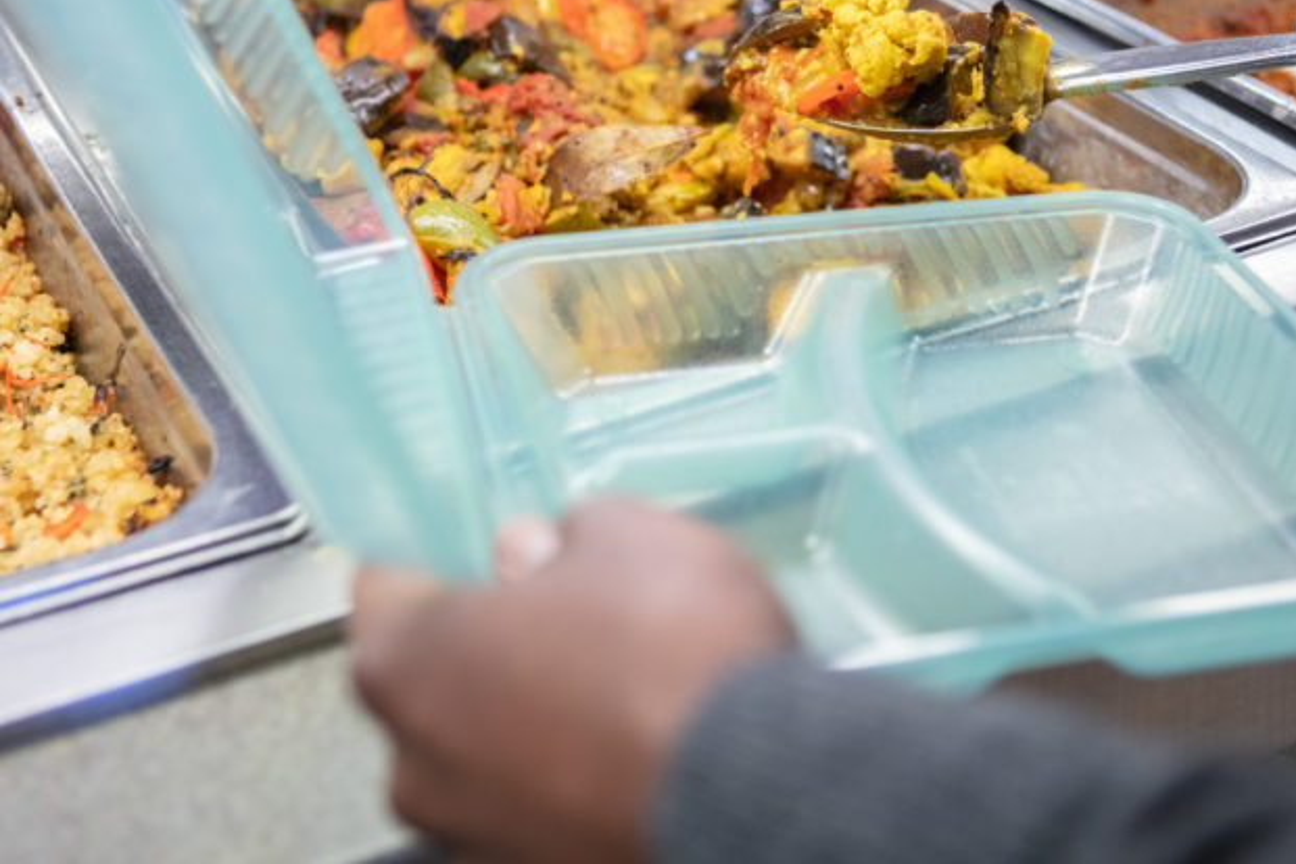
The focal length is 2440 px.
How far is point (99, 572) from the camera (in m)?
0.654
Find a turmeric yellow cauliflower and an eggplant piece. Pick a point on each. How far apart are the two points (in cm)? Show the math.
Turmeric yellow cauliflower: at (879, 32), depth ≈ 81.4 cm
Eggplant piece: at (616, 157), depth ≈ 85.0 cm
Gap in the image plane ≈ 9.9 cm
Depth gap = 85.0 - 81.4 = 3.6 cm
Straight-line distance = √(gap in the image plane² + depth gap²) = √(9.9² + 3.6²) = 10.5 cm
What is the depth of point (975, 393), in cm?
68.1
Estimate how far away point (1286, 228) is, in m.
0.776
